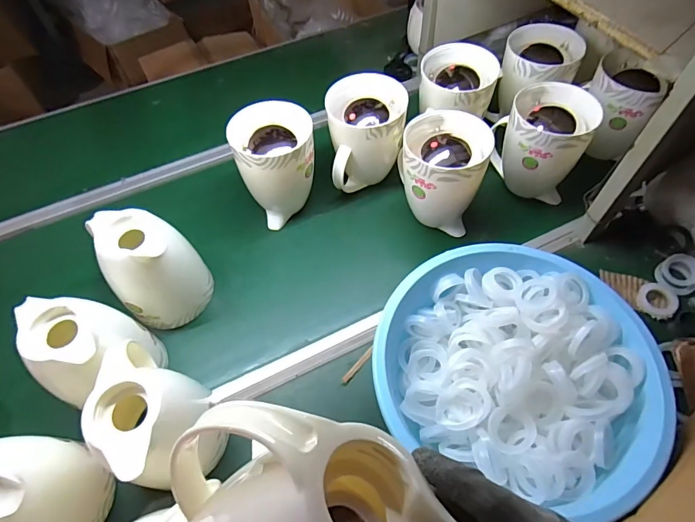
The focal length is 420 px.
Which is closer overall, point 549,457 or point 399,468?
point 399,468

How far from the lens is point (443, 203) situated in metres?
0.76

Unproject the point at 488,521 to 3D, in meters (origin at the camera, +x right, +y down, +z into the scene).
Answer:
(0.081, 0.148, 0.241)

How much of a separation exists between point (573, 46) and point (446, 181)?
0.47m

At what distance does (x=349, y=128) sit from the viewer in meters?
0.79

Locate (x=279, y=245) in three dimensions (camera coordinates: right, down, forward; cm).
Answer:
(-13.9, -3.1, 85.8)

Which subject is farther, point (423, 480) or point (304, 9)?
point (304, 9)

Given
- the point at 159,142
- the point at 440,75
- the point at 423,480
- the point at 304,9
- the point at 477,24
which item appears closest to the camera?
the point at 423,480

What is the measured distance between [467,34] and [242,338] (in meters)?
0.89

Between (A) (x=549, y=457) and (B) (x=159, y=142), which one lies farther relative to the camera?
(B) (x=159, y=142)

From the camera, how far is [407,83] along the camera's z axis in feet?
3.59

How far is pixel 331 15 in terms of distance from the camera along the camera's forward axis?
65.87 inches

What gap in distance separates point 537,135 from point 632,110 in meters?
0.23

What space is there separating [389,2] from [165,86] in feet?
3.02

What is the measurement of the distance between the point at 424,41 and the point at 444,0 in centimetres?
10.8

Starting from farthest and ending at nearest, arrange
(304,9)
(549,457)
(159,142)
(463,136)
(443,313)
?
1. (304,9)
2. (159,142)
3. (463,136)
4. (443,313)
5. (549,457)

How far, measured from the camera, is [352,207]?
893mm

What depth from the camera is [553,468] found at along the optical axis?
502mm

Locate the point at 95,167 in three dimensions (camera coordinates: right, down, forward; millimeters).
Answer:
(-660, -246, 1104)

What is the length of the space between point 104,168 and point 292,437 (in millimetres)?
1117

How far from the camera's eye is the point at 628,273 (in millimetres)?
800

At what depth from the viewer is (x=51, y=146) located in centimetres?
107.7

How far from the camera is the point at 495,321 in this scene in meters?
0.62
